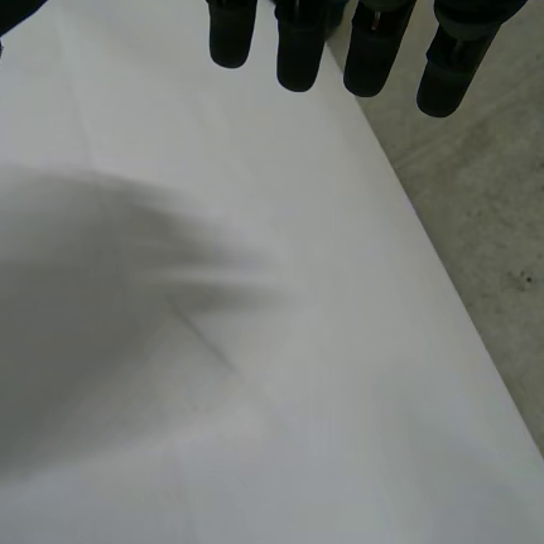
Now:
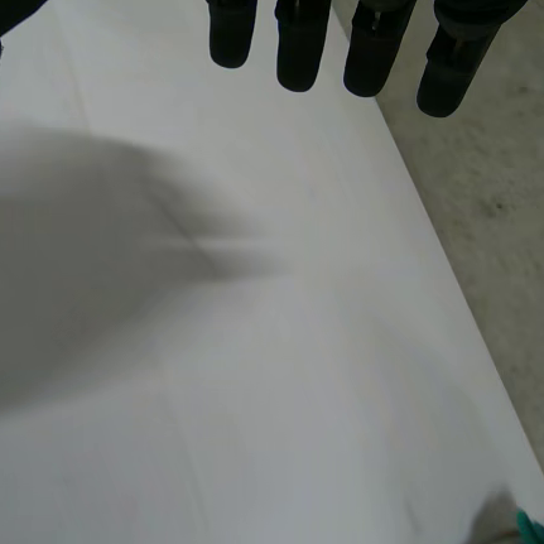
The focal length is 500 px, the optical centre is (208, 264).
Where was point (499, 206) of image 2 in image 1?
[528, 279]
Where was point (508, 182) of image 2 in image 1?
[536, 255]
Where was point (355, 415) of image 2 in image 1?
[392, 529]
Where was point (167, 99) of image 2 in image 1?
[190, 202]
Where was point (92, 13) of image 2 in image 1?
[118, 124]
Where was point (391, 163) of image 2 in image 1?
[415, 237]
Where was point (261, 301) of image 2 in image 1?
[289, 408]
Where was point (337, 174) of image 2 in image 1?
[361, 257]
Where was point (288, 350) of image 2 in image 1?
[318, 461]
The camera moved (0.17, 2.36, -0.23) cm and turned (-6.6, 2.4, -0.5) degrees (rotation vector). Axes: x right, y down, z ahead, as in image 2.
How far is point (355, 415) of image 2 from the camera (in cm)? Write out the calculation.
Match in image 1: (392, 529)
Lens distortion: small
Corrected for the turn = (392, 529) rotated by (6.6, -2.4, 0.5) degrees = (358, 458)
Parallax in y = 458 − 415 = 43 px
Pixels from centre = 458 − 264 = 194 px
Depth = (focal length × move down − pixels from centre × move ahead) ÷ parallax = (500 × 2.36 − 194 × (-0.23)) ÷ 43 = (1180 − (-44.62)) ÷ 43 = 1224.62 ÷ 43 = 28.5 cm
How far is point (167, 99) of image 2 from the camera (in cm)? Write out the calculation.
Match in image 1: (190, 202)
Lens distortion: small
Corrected for the turn = (190, 202) rotated by (6.6, -2.4, 0.5) degrees = (169, 142)
Parallax in y = 142 − 99 = 43 px
Pixels from centre = 142 − 264 = -122 px
Depth = (focal length × move down − pixels from centre × move ahead) ÷ parallax = (500 × 2.36 − (-122) × (-0.23)) ÷ 43 = (1180 − 28.06) ÷ 43 = 1151.94 ÷ 43 = 26.8 cm
